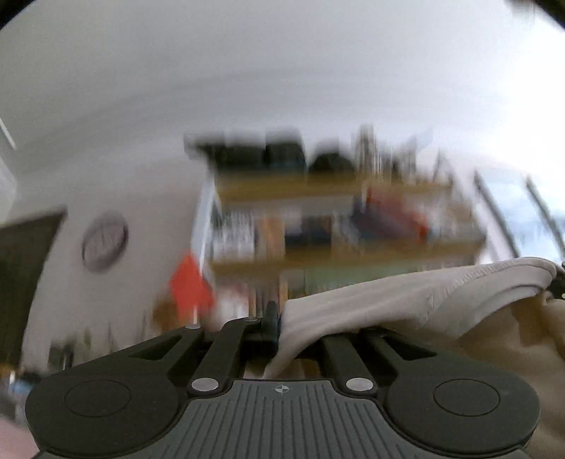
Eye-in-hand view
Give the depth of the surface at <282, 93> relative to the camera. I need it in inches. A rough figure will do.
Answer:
The surface at <282, 93> sits about 44in away.
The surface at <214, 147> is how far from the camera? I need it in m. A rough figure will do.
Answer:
I'd say 0.84m.
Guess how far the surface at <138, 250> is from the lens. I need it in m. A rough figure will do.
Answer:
1.02m or so.
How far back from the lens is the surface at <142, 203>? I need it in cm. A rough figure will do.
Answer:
Its depth is about 118cm.
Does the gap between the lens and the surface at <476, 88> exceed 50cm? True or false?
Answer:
true
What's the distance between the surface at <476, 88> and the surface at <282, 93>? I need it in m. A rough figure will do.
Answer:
roughly 1.11m
